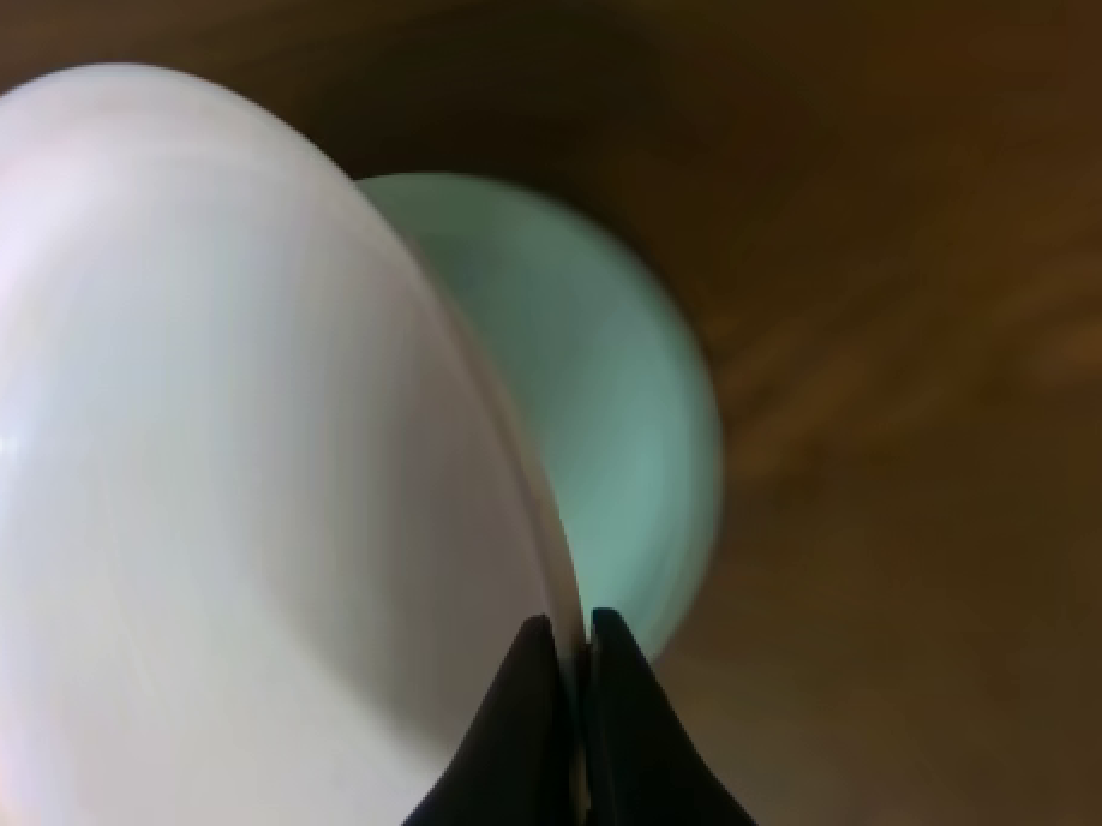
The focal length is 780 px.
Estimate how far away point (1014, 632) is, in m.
0.253
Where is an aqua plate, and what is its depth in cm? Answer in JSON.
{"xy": [618, 419], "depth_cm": 26.1}
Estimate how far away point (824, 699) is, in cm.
25.4
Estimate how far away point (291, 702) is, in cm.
12.5
